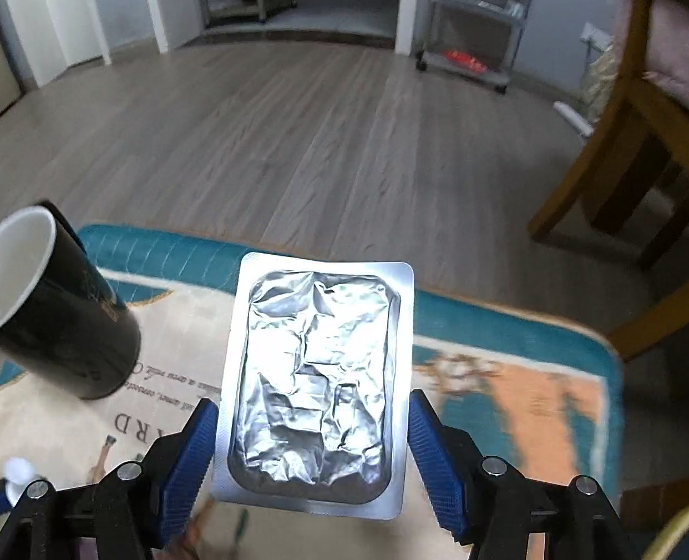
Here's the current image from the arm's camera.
The cloth-covered bench at pixel x=506, y=387 is at a depth of 207mm.
The black paper cup at pixel x=46, y=304 is at a depth of 115mm.
The crinkled silver foil blister pack at pixel x=315, y=387 is at a depth of 107mm.
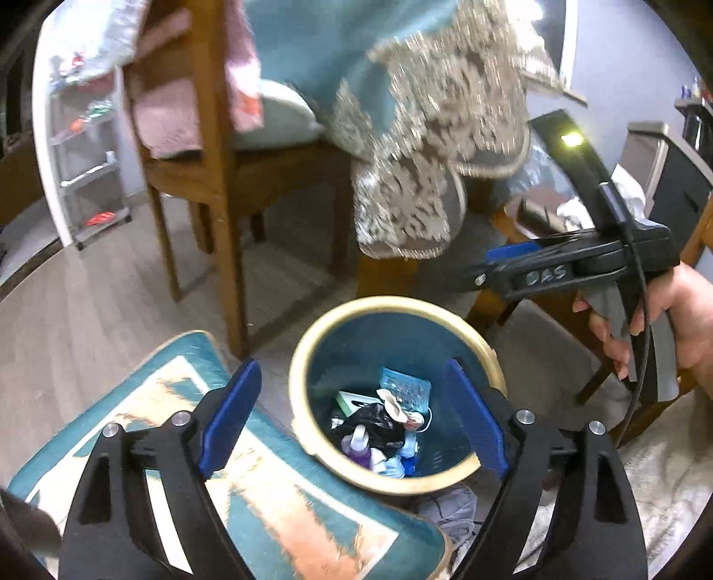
The purple bottle at pixel x=356, y=449 is at a depth of 337mm.
The black bag at pixel x=369, y=423 is at a depth of 381mm.
The teal packet at pixel x=403, y=383 is at a depth of 454mm.
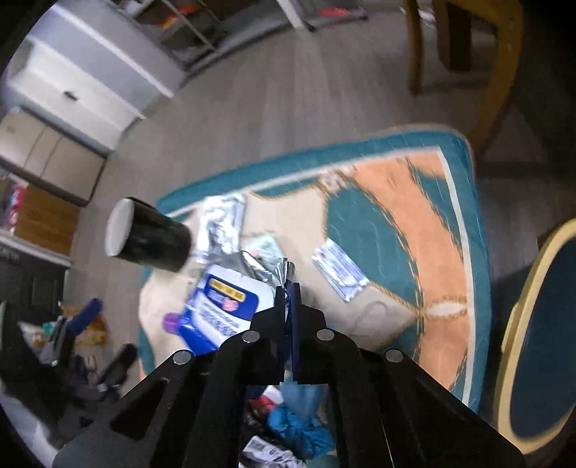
The crinkled silver foil wrapper at pixel x=284, y=270 is at a depth of 140mm.
The wipes pack at pixel x=223, y=306 is at a depth of 160mm.
The small silver sachet at pixel x=340, y=275 is at a depth of 212mm.
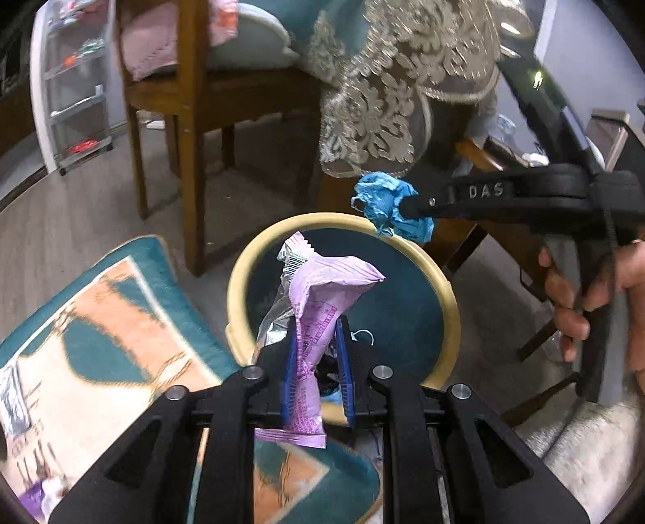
The round bin at pixel x=240, y=275 is at a depth of 247mm.
The purple snack wrapper at pixel x=318, y=308 is at a depth of 122mm.
The blue glove at pixel x=388, y=209 is at a depth of 197mm.
